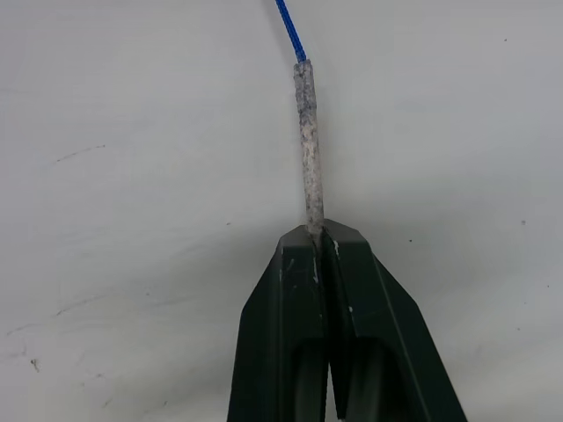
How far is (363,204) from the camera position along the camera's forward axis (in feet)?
0.329

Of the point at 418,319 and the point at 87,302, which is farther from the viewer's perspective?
the point at 87,302

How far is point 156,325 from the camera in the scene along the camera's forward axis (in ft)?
0.319

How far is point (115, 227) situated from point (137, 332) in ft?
0.101

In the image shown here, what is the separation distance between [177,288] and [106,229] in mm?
27

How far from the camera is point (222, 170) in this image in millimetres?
100

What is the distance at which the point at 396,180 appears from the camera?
10.3cm

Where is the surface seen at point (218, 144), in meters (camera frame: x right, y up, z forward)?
(-0.018, 0.019, 0.100)

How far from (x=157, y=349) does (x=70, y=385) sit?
26 millimetres

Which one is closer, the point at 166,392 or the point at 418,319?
the point at 418,319

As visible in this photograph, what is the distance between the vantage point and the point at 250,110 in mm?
100

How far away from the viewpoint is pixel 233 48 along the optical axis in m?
0.101

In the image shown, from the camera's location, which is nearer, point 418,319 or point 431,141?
point 418,319

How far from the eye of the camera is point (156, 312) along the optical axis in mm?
98

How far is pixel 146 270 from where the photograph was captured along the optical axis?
9.8 cm

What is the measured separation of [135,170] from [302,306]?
0.064m

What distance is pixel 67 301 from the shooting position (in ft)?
0.319

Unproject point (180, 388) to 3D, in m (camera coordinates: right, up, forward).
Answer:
(-0.028, -0.051, 0.096)

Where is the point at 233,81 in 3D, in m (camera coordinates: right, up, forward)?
(-0.014, 0.037, 0.100)

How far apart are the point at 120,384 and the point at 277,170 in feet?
0.247

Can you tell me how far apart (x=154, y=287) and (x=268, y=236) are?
0.036 m
